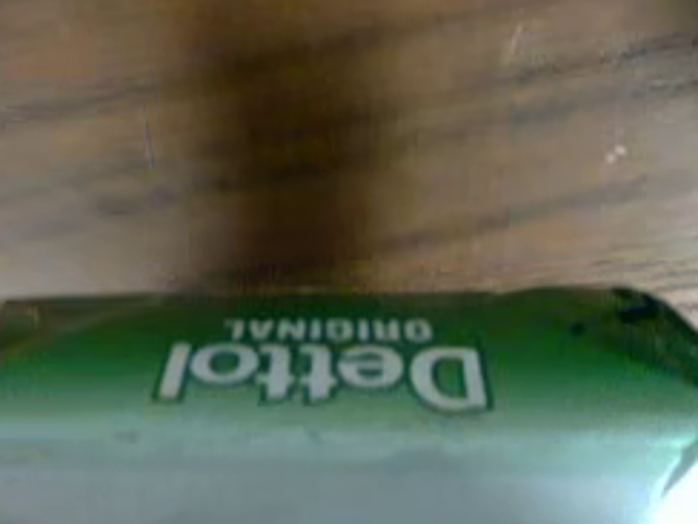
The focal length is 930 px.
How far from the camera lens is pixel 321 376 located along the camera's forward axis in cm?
6.3

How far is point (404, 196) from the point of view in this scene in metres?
0.09

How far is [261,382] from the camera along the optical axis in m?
0.06

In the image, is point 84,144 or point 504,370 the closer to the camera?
point 504,370

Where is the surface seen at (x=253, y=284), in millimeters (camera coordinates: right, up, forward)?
(-10, -3, 98)

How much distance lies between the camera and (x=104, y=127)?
3.58 inches

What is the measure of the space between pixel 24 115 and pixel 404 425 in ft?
0.18

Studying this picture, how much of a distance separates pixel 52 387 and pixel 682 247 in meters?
0.07

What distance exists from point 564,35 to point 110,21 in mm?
42

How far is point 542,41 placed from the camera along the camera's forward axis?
8.8 cm

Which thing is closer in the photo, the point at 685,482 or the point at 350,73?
the point at 685,482

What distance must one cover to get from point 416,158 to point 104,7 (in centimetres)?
3.3

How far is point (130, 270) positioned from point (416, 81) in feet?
0.12

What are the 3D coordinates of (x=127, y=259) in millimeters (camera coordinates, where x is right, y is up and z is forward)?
(-23, 0, 96)

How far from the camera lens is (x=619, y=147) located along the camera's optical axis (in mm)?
92

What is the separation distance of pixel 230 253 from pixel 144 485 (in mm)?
41

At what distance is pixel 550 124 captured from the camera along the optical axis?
0.09 metres

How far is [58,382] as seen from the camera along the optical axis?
0.06m

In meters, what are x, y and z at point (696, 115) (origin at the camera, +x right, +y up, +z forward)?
(0.033, 0.014, 0.091)

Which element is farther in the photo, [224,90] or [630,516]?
[224,90]

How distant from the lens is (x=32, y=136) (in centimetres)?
9.1
